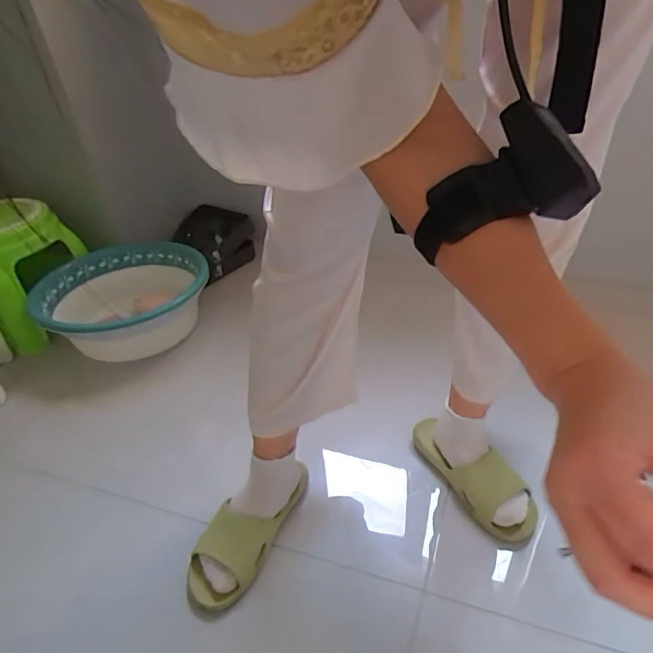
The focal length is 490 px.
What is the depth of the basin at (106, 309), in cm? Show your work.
Edge pixels: (27, 297), (207, 284)
Physical size ≈ 44.2 cm
Size in pixels = √((207 - 27)² + (297 - 284)²) = 180 px
Distance from the camera = focal length × physical size / size in pixels = 490 × 44.2 / 180 = 120.3 cm
